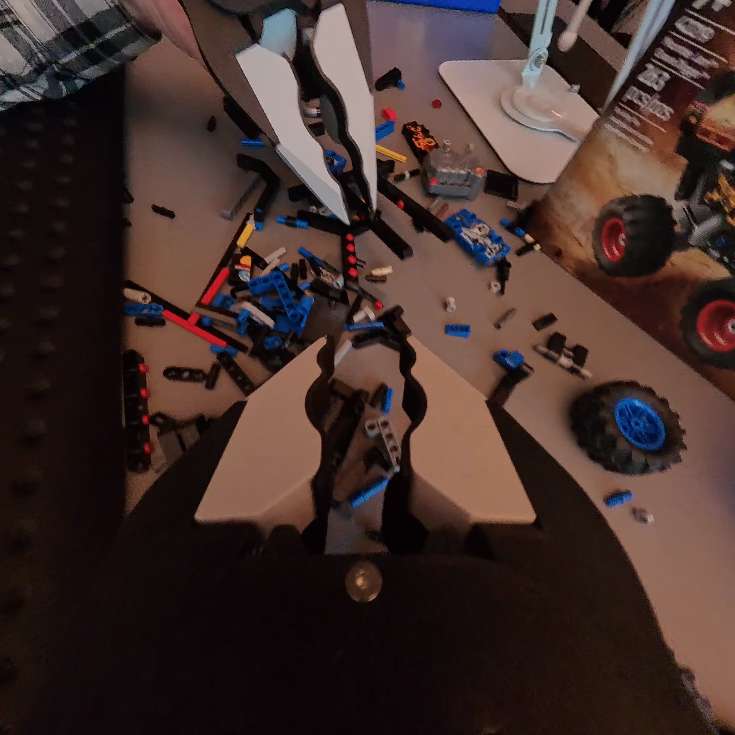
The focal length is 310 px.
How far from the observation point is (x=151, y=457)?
166 millimetres

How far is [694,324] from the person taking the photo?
21.5 cm

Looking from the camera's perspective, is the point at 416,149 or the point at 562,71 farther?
the point at 562,71

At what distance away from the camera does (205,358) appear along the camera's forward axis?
0.193m

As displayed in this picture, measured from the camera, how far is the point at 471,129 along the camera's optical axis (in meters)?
0.334

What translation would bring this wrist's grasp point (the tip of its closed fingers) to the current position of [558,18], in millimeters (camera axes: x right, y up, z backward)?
(305, 542, -340)

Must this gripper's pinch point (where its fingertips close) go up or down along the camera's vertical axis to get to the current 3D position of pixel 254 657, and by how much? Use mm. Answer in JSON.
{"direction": "down", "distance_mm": 54}

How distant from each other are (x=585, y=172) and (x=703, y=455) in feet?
0.676

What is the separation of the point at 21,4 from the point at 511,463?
1.221ft

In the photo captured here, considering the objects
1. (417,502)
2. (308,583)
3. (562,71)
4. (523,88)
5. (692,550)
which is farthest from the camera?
(562,71)

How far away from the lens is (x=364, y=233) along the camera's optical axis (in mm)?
252

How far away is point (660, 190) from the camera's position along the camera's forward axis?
18.9 centimetres

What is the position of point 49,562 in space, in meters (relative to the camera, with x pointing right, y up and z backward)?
(-0.130, -0.080, -0.126)

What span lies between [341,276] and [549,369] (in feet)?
0.528

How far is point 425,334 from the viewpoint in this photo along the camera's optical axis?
220 mm

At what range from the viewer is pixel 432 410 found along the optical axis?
0.090m

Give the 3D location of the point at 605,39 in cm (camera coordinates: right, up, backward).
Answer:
(37.0, 50.9, -47.9)

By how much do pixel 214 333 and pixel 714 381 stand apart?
1.164ft

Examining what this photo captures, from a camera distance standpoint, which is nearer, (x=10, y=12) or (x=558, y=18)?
(x=10, y=12)

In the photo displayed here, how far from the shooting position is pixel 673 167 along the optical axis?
18.0 centimetres

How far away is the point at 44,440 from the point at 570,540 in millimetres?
207

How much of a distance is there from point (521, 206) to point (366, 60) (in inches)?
6.88

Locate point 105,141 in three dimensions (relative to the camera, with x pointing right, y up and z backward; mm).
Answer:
(-198, 171, -233)

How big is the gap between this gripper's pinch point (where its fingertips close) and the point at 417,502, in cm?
9.3

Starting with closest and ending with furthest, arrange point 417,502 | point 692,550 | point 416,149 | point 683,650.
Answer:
point 417,502 → point 683,650 → point 692,550 → point 416,149

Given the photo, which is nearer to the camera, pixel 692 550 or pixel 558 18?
pixel 692 550

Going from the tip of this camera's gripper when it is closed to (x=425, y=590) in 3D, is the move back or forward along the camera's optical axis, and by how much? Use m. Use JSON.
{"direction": "back", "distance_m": 0.104}
